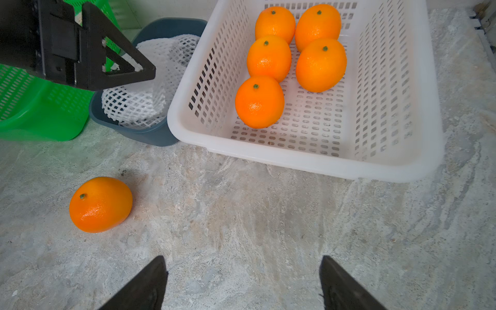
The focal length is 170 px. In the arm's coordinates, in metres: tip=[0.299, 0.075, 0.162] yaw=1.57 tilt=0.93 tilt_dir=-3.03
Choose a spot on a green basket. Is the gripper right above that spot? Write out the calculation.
Green basket: pixel (44, 108)
Going straight down, the gripper lands at: (258, 259)
Offset right in the image ≈ -0.339 m
Offset up in the image ≈ 0.207 m
Image right, in the arm's axes = (cos(yaw), sin(yaw)) = (cos(1.57), sin(1.57)) = (0.001, 1.000)
Image up, in the arm's axes = (-sin(yaw), cos(yaw)) = (-1.000, 0.001)
Move = offset right × image right + offset up × image up = -0.339 × (0.001, 1.000) + 0.207 × (-1.000, 0.001) = (-0.207, -0.339) m
Goal = tip + move = (0.299, 0.075) + (-0.207, -0.339) = (0.092, -0.264) m
Length of the move = √((-0.207)² + (-0.339)²) = 0.397 m
Lined up (within 0.02 m)? 0.397 ≥ 0.02, so no
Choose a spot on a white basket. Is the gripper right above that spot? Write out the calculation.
White basket: pixel (365, 129)
Going straight down, the gripper lands at: (258, 259)
Offset right in the image ≈ 0.154 m
Offset up in the image ≈ 0.147 m
Image right, in the arm's axes = (cos(yaw), sin(yaw)) = (cos(1.57), sin(1.57)) = (0.001, 1.000)
Image up, in the arm's axes = (-sin(yaw), cos(yaw)) = (-1.000, 0.001)
Move = offset right × image right + offset up × image up = 0.154 × (0.001, 1.000) + 0.147 × (-1.000, 0.001) = (-0.147, 0.154) m
Goal = tip + move = (0.299, 0.075) + (-0.147, 0.154) = (0.152, 0.229) m
Length of the move = √((-0.147)² + 0.154²) = 0.213 m
Lined up (within 0.02 m)? 0.213 ≥ 0.02, so no
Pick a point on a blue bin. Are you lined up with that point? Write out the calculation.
Blue bin: pixel (157, 136)
Going straight down, the gripper lands at: (258, 259)
Offset right in the image ≈ -0.149 m
Offset up in the image ≈ 0.162 m
Image right, in the arm's axes = (cos(yaw), sin(yaw)) = (cos(1.57), sin(1.57)) = (0.001, 1.000)
Image up, in the arm's axes = (-sin(yaw), cos(yaw)) = (-1.000, 0.001)
Move = offset right × image right + offset up × image up = -0.149 × (0.001, 1.000) + 0.162 × (-1.000, 0.001) = (-0.162, -0.149) m
Goal = tip + move = (0.299, 0.075) + (-0.162, -0.149) = (0.137, -0.074) m
Length of the move = √((-0.162)² + (-0.149)²) = 0.220 m
Lined up (within 0.02 m)? 0.220 ≥ 0.02, so no
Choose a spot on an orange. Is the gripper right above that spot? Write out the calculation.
Orange: pixel (100, 204)
Going straight down, the gripper lands at: (258, 259)
Offset right in the image ≈ -0.210 m
Offset up in the image ≈ 0.061 m
Image right, in the arm's axes = (cos(yaw), sin(yaw)) = (cos(1.57), sin(1.57)) = (0.001, 1.000)
Image up, in the arm's axes = (-sin(yaw), cos(yaw)) = (-1.000, 0.001)
Move = offset right × image right + offset up × image up = -0.210 × (0.001, 1.000) + 0.061 × (-1.000, 0.001) = (-0.061, -0.210) m
Goal = tip + move = (0.299, 0.075) + (-0.061, -0.210) = (0.238, -0.135) m
Length of the move = √((-0.061)² + (-0.210)²) = 0.219 m
Lined up (within 0.02 m)? 0.219 ≥ 0.02, so no
